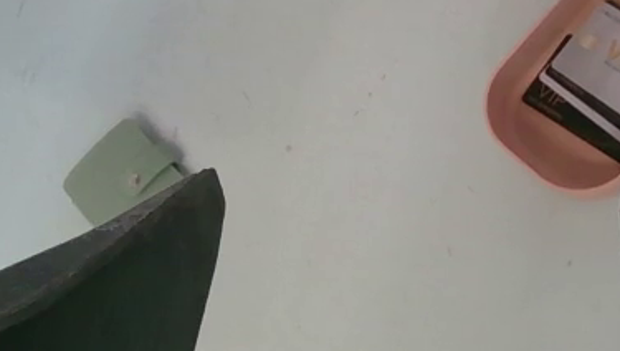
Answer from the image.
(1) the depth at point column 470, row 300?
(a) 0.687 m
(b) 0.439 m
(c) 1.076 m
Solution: (b) 0.439 m
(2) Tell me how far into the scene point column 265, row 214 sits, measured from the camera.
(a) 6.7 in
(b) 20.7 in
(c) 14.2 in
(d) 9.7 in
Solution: (b) 20.7 in
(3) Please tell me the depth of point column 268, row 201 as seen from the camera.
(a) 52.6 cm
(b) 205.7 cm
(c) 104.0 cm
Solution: (a) 52.6 cm
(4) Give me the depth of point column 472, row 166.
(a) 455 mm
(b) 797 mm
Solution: (a) 455 mm
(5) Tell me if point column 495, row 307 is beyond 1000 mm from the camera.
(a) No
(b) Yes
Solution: (a) No
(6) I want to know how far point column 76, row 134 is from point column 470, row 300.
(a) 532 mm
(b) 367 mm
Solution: (b) 367 mm
